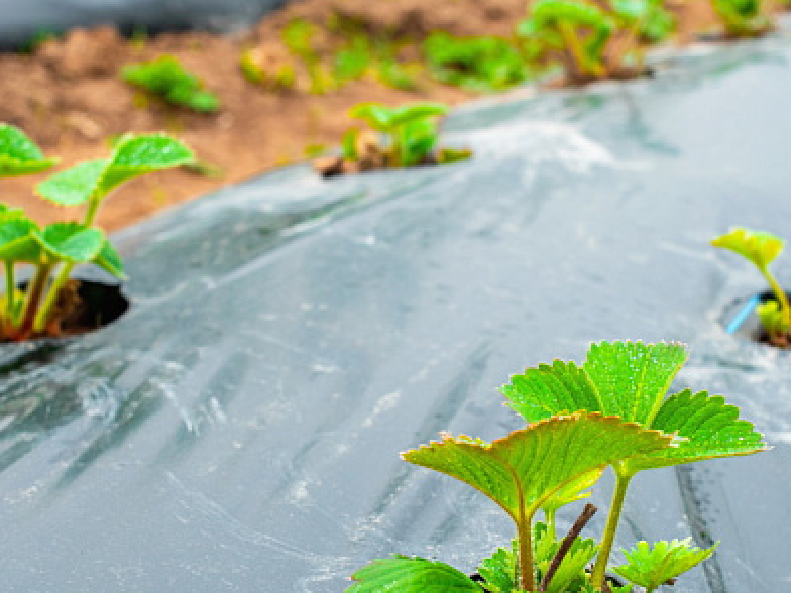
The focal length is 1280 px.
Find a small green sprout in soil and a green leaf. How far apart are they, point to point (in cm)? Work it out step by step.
Small green sprout in soil: pixel (561, 585), depth ≈ 32.8 cm
Green leaf: pixel (537, 458), depth ≈ 28.6 cm
Difference in the image plane ≈ 3.8 cm
Depth difference = 32.8 − 28.6 = 4.2 cm
Distance = √(difference in the image plane² + depth difference²) = √(3.8² + 4.2²) = 5.7 cm
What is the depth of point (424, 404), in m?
0.473
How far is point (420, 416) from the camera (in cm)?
46.6
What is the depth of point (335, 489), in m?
0.422
